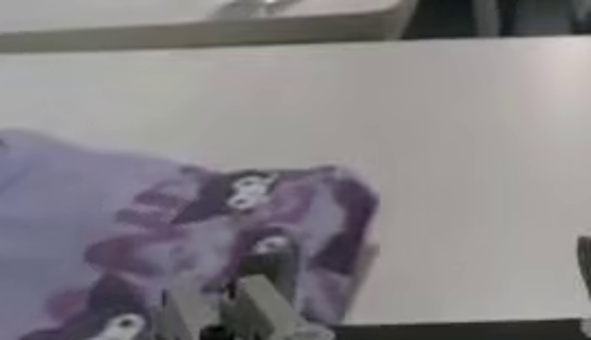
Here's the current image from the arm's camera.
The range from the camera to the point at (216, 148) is 45.9 cm.
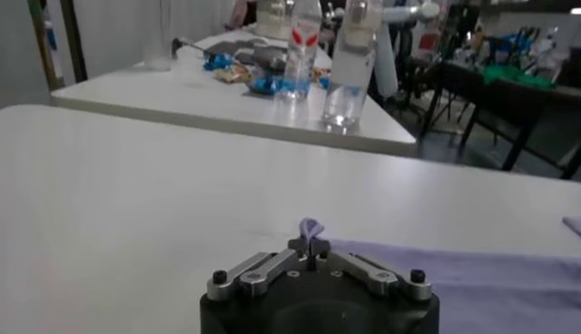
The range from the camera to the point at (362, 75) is 48.6 cm.
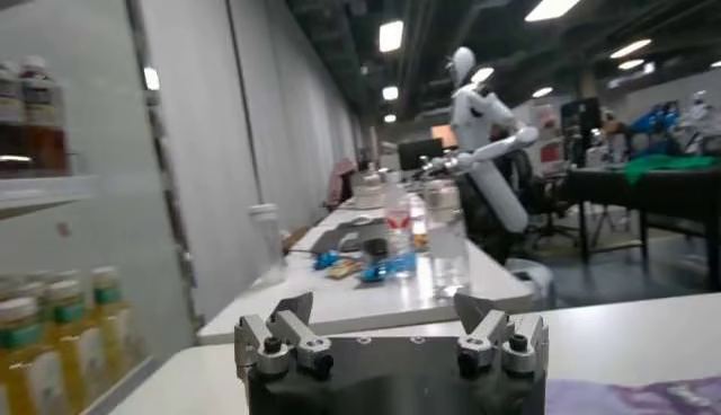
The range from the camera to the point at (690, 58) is 610.1 cm.
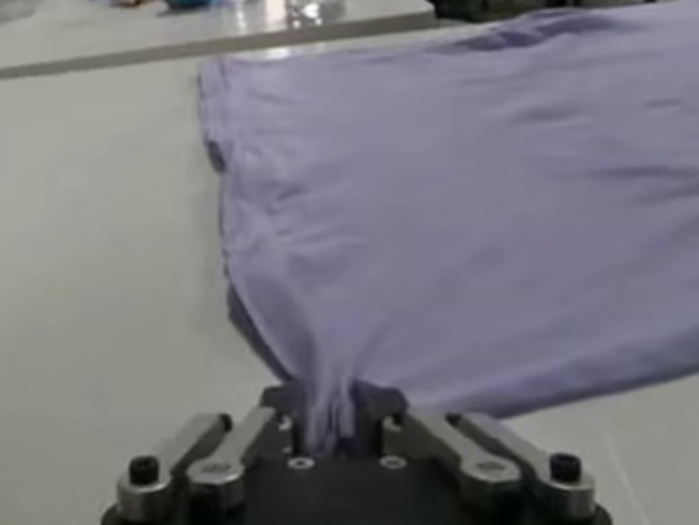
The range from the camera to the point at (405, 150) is 39.6 cm.
